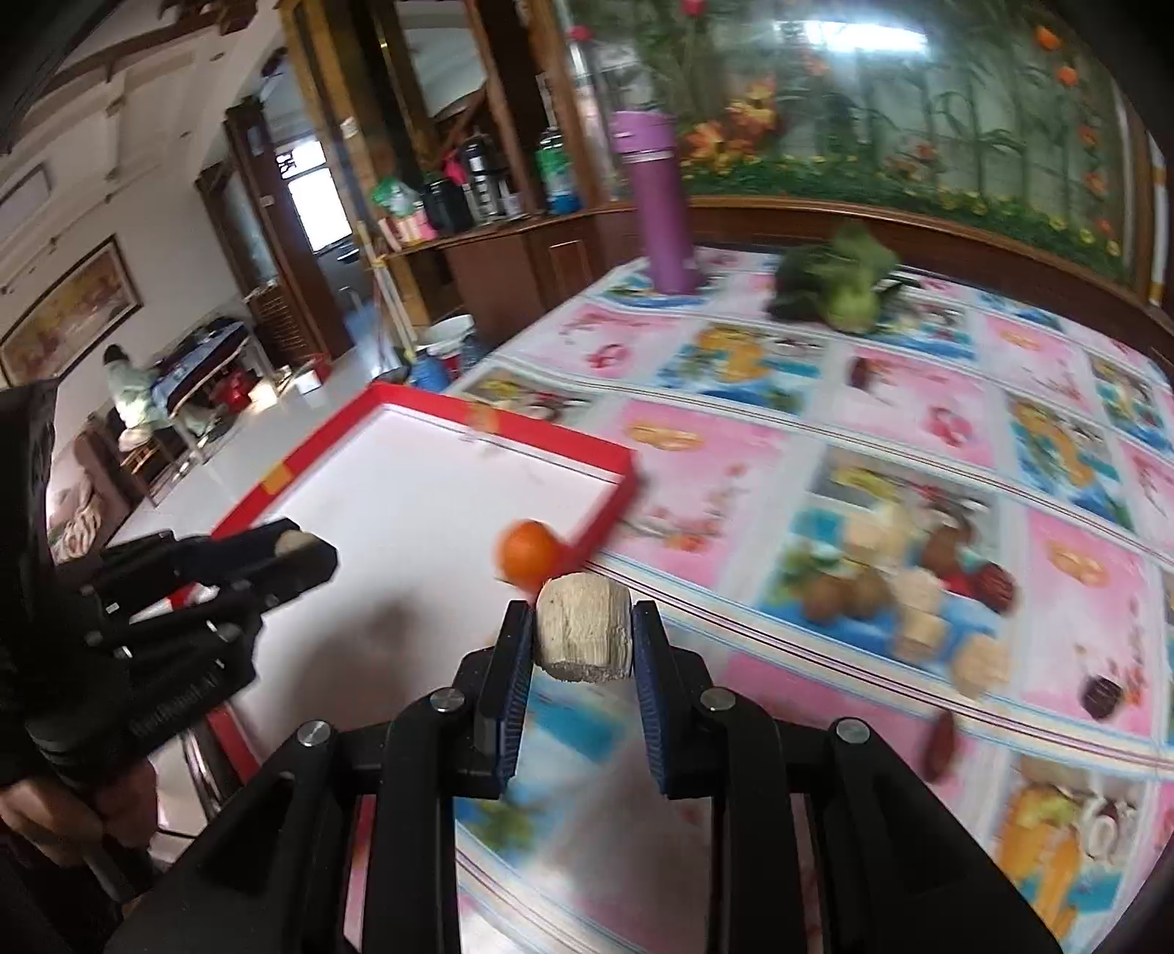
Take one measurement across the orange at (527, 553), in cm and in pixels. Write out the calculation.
True span ≈ 3.2 cm
Edge pixels: (504, 579), (550, 529)
Apparent span = √((550 − 504)² + (579 − 529)²) = 68 px
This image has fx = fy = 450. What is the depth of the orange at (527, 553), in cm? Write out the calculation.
Distance = focal length × true span / apparent span = 450 × 3.2 / 68 = 21.2 cm
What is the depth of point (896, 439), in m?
0.238
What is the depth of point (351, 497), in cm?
30.0
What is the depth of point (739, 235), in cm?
105.9
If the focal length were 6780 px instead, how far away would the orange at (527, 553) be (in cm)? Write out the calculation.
Distance = focal length × true span / apparent span = 6780 × 3.2 / 68 = 319.1 cm
